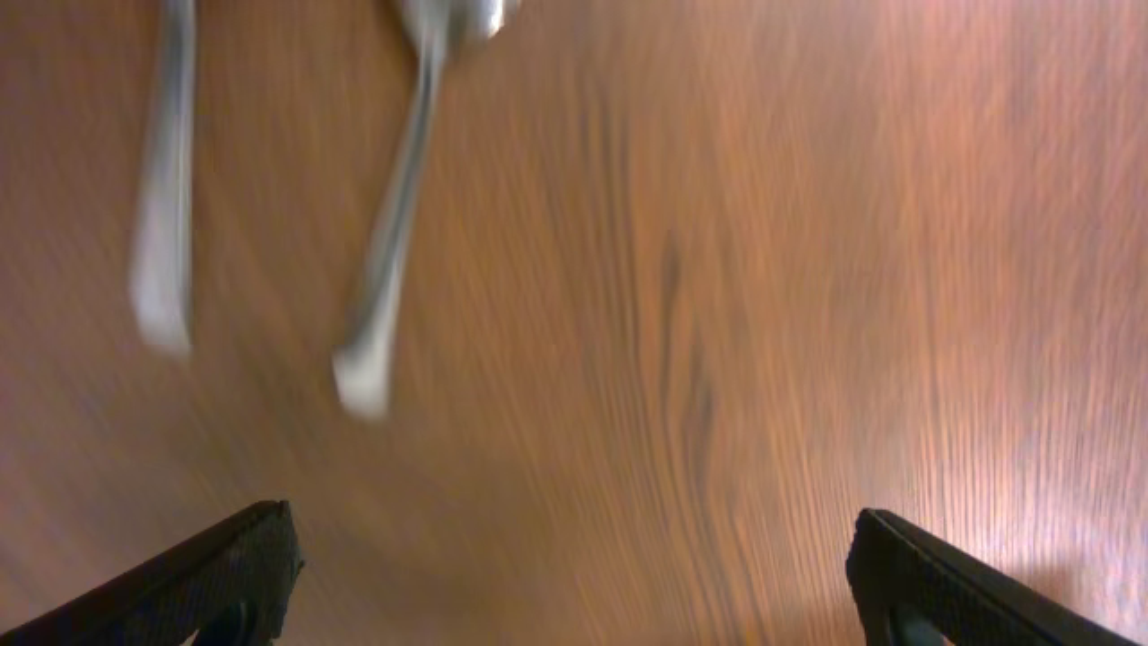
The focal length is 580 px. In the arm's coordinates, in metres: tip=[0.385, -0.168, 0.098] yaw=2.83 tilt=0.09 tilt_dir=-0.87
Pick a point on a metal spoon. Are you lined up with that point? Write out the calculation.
Metal spoon: at (162, 253)
Where the gripper would land: (595, 307)
Offset right in the image ~ -0.145 m
Offset up in the image ~ 0.016 m
Image right, in the arm's axes = (cos(yaw), sin(yaw)) = (cos(2.83), sin(2.83)) = (-0.952, 0.307)
Image up, in the arm's axes = (-sin(yaw), cos(yaw)) = (-0.307, -0.952)
Move = offset right * image right + offset up * image up = -0.145 * (-0.952, 0.307) + 0.016 * (-0.307, -0.952) = (0.133, -0.060) m
Target = tip + move = (0.385, -0.168) + (0.133, -0.060) = (0.518, -0.228) m
Length of the move = sqrt(0.133**2 + (-0.060)**2) = 0.146 m
Lined up (within 0.02 m)? 0.146 >= 0.02, so no
